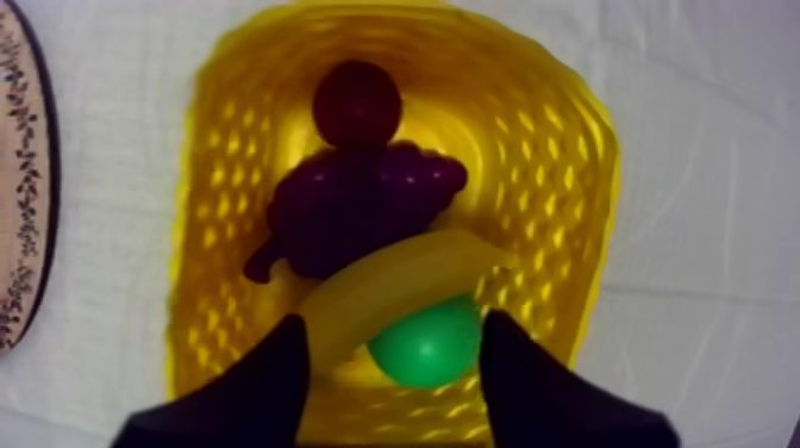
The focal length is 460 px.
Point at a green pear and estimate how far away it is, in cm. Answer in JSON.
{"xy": [429, 347], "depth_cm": 23.4}
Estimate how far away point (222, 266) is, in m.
0.191
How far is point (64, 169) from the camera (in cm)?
22.5
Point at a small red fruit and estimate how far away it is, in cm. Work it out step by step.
Pixel: (356, 105)
Endpoints: (312, 104), (401, 104)
Span in the image = 401 - 312 = 89 px
Actual span ≈ 4.5 cm
Distance = focal length * actual span / span in the image = 460 * 4.5 / 89 = 23.3 cm
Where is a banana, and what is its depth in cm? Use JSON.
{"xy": [405, 280], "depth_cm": 20.8}
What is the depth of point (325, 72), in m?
0.215
